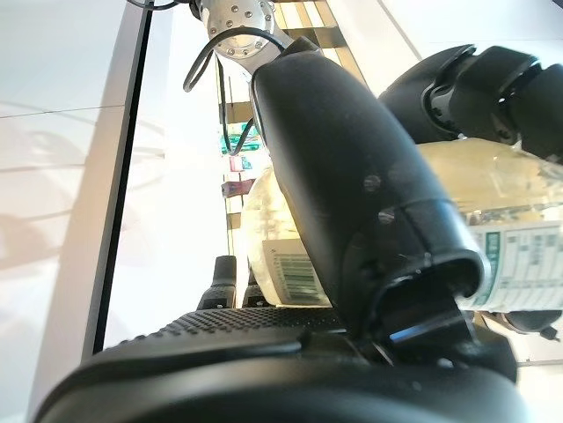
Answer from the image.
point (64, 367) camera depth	24.1 centimetres.
